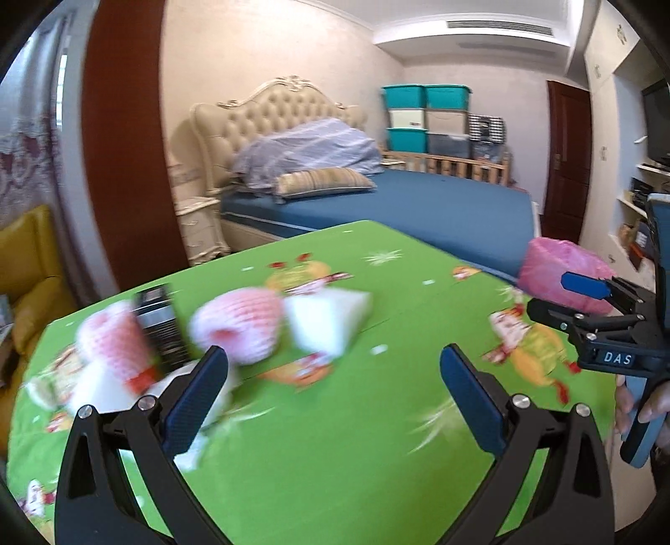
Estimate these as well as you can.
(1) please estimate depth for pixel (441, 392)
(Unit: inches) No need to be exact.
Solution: 8 inches
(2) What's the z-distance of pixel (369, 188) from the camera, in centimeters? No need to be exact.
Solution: 141 centimeters
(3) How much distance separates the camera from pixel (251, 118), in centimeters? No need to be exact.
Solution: 174 centimeters
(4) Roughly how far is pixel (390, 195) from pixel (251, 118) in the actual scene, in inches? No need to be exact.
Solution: 53 inches
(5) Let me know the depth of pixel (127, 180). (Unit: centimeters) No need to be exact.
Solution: 51 centimeters
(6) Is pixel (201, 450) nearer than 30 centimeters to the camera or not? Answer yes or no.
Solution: Yes
